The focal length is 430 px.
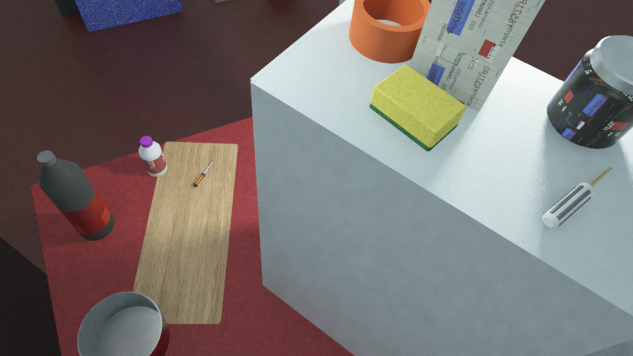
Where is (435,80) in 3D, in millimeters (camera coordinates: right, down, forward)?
(140, -114, 508)

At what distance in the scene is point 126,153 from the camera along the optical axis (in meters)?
2.008

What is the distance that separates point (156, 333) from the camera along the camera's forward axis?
1.000 m

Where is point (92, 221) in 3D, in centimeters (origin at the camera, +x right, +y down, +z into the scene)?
(-54.4, 10.5, 104.6)

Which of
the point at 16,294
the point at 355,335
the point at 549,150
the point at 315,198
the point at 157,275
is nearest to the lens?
the point at 549,150

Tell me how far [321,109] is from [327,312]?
56.3cm

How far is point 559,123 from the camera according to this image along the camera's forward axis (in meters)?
0.487

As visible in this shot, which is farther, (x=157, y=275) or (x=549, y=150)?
(x=157, y=275)

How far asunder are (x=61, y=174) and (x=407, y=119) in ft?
2.557

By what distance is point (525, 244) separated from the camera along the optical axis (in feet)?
1.364

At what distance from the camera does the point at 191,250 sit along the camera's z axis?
1.123 m

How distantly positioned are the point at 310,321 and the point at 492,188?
71.7 centimetres

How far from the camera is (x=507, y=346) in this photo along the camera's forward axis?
0.555 m

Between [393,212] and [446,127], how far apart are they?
11.7 cm

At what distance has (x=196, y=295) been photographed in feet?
3.477

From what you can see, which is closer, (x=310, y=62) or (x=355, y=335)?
(x=310, y=62)

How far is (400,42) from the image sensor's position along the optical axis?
51.4 centimetres
